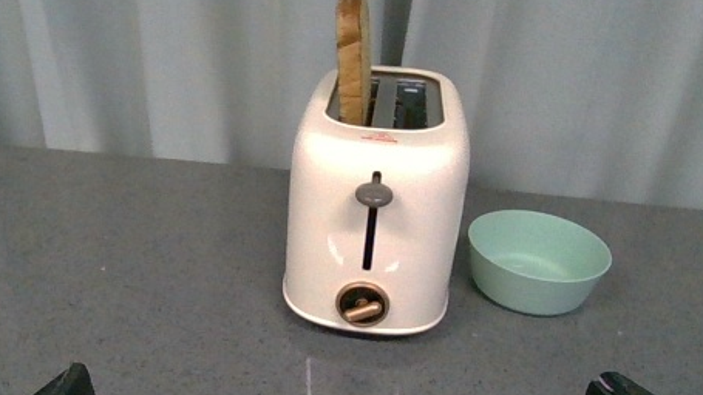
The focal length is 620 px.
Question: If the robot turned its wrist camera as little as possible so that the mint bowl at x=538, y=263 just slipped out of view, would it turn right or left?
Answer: Left

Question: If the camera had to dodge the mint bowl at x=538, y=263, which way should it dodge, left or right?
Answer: Left

